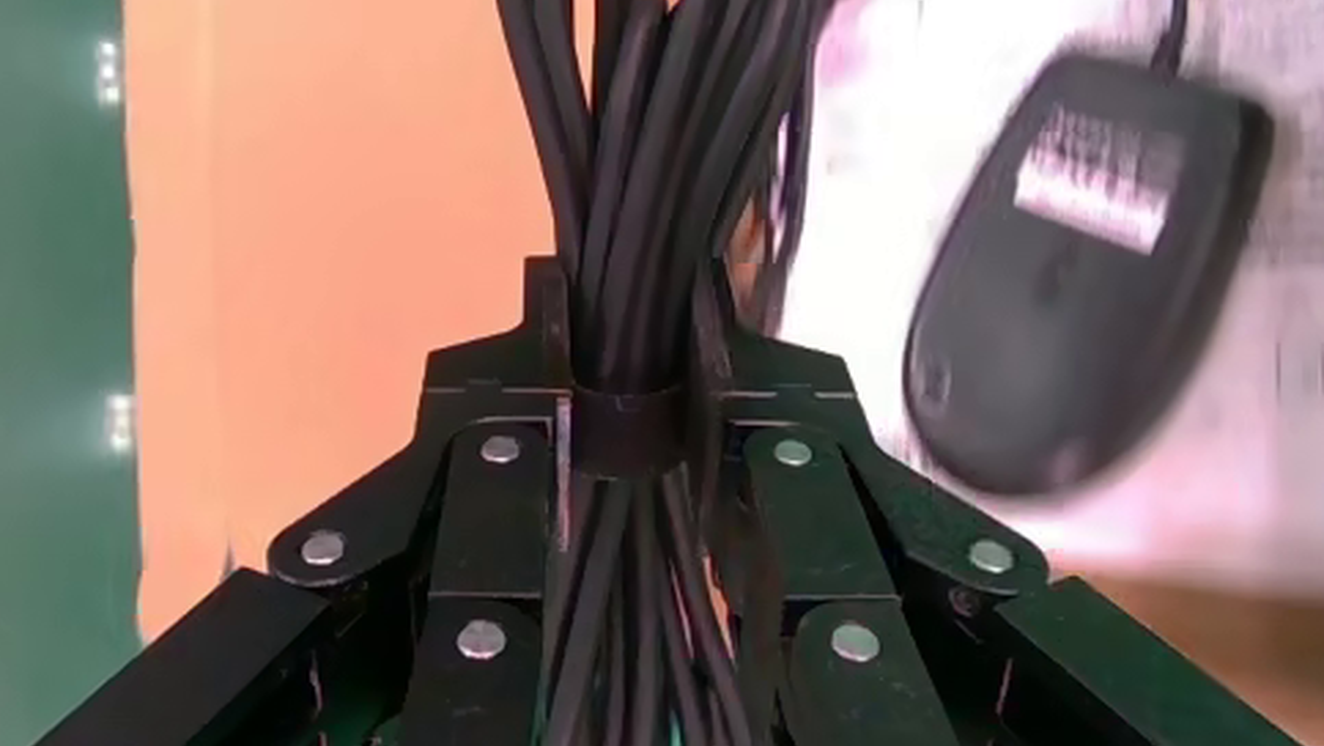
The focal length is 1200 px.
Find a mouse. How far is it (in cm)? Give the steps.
Pixel: (1070, 297)
Opposite edges: (992, 491), (1165, 70)
Span in pixels = sqrt((1165 - 992)^2 + (491 - 70)^2) = 455 px
Real span: about 10.1 cm
Distance = focal length * real span / span in pixels = 1200 * 10.1 / 455 = 26.6 cm
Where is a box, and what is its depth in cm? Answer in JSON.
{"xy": [338, 187], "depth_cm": 39.4}
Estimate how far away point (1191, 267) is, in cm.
24.7
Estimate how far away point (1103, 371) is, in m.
0.261
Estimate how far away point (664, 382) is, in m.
0.158
